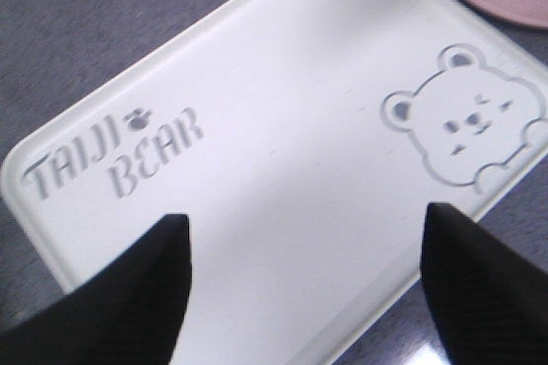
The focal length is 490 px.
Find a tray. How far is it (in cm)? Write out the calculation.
Position in the image: (342, 98)
Edges: (172, 40), (410, 285)
Size in pixels = √((410 - 172)² + (285 - 40)²) = 342 px
True size ≈ 26.8 cm
Distance = focal length × true size / size in pixels = 490 × 26.8 / 342 = 38.4 cm
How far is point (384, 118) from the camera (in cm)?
38.2
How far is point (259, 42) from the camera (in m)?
0.416
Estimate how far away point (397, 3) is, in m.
0.426
